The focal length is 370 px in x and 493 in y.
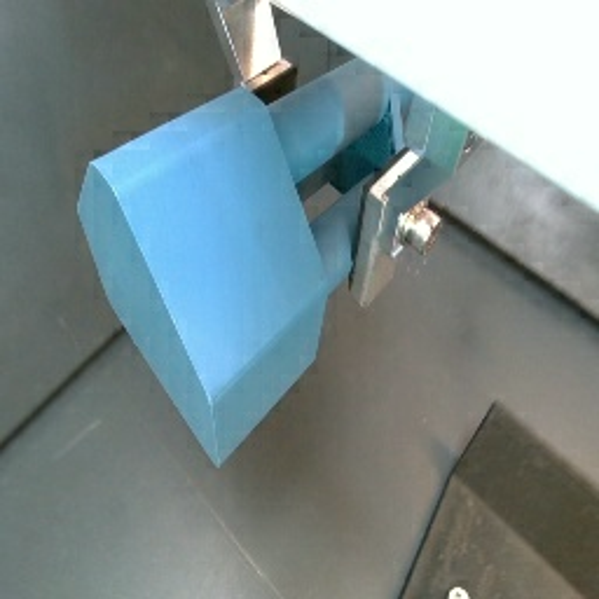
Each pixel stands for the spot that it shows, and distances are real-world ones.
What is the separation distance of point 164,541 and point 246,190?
0.163 meters

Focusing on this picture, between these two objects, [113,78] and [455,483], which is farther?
[113,78]

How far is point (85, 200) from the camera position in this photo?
0.111 metres

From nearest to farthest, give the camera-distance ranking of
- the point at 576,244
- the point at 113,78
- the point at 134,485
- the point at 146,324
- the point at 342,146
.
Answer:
the point at 146,324, the point at 342,146, the point at 134,485, the point at 113,78, the point at 576,244

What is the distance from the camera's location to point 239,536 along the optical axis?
201mm

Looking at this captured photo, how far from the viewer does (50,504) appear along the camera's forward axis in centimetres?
20.3

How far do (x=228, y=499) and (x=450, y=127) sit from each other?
7.08 inches

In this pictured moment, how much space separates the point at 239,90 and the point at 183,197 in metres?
0.037

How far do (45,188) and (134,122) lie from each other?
64 mm

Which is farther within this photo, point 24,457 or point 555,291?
point 555,291

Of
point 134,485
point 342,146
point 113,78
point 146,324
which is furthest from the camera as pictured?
point 113,78

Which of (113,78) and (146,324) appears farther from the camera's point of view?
(113,78)

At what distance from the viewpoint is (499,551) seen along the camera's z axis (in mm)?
197

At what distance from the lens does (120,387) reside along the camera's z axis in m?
0.235

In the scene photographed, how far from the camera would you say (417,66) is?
0.068 meters

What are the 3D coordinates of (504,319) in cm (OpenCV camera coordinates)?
(16.0, 1.0, 27.4)

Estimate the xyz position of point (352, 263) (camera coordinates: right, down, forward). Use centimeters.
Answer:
(2.3, -1.1, 14.1)

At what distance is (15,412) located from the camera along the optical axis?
21.2 centimetres

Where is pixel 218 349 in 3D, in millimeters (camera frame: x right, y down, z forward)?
(-19, 9, 96)

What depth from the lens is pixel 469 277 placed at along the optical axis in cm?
29.0

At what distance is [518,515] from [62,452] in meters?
0.262

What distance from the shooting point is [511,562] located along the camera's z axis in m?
0.195

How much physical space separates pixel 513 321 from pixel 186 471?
24.5 cm
